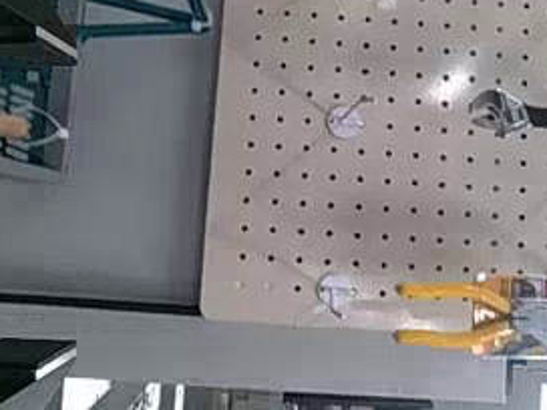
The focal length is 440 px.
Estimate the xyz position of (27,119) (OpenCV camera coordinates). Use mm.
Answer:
(-205, -71, 362)

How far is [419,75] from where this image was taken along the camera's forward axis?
461 mm

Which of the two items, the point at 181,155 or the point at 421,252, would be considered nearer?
the point at 421,252

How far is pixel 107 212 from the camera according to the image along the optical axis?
477 mm

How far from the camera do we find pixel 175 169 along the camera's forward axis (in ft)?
1.58

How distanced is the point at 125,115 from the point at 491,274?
0.42 meters

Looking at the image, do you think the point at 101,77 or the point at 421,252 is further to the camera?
the point at 101,77

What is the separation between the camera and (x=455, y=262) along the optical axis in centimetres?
44.8

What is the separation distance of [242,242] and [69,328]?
198 millimetres

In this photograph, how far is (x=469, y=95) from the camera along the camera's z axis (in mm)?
460

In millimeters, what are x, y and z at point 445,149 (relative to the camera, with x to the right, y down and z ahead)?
(182, -59, 456)

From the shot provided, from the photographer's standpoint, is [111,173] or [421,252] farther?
[111,173]

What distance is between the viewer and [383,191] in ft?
1.48

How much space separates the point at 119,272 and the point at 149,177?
10.8 cm

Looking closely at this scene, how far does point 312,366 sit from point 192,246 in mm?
183

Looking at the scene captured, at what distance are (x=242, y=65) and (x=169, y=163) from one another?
0.13 metres

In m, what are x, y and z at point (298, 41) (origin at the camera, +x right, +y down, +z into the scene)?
(0.027, -0.175, 0.463)

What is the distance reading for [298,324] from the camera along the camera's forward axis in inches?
17.36

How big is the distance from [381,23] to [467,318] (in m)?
0.33

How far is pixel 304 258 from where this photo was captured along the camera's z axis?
44.6cm

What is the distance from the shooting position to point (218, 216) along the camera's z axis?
1.471ft
